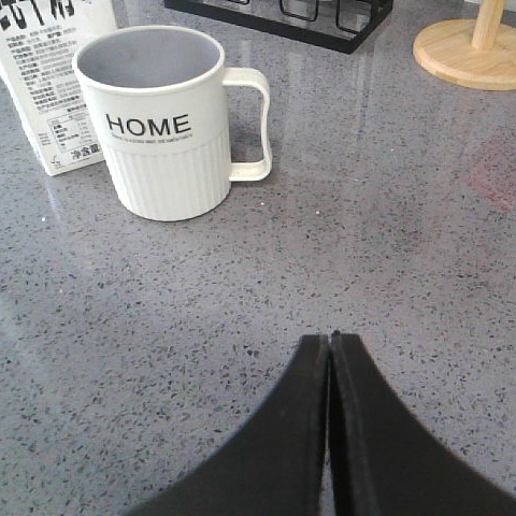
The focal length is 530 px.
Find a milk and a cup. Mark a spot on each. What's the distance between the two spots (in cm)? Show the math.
Milk: pixel (49, 75), depth ≈ 32.5 cm
Cup: pixel (166, 118), depth ≈ 29.3 cm
Offset across the image ≈ 8.7 cm
Depth offset = 32.5 − 29.3 = 3.2 cm
Total distance = √(offset across the image² + depth offset²) = √(8.7² + 3.2²) = 9.3 cm
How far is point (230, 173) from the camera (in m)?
0.36
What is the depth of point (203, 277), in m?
0.32
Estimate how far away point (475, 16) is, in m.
0.60
